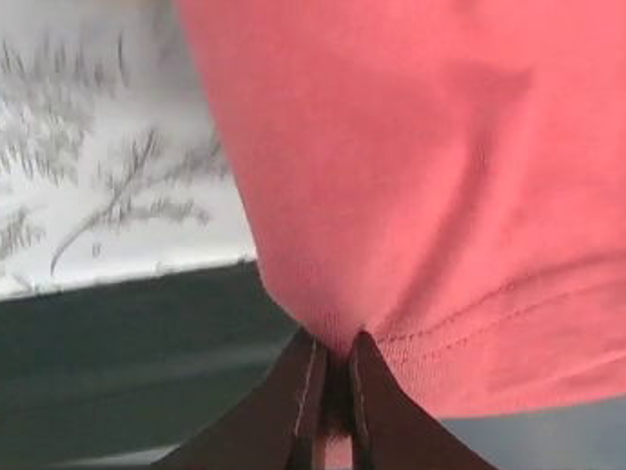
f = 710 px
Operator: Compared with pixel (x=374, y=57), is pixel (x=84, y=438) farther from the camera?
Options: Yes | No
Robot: Yes
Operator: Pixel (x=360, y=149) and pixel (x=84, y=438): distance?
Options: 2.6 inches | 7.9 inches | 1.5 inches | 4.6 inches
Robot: 7.9 inches
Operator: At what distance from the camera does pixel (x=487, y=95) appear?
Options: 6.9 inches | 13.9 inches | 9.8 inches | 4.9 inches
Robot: 6.9 inches
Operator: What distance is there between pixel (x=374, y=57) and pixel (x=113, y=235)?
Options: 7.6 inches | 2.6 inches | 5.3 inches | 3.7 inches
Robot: 3.7 inches
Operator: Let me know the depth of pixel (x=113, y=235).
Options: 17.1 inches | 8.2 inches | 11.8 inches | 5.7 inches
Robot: 8.2 inches
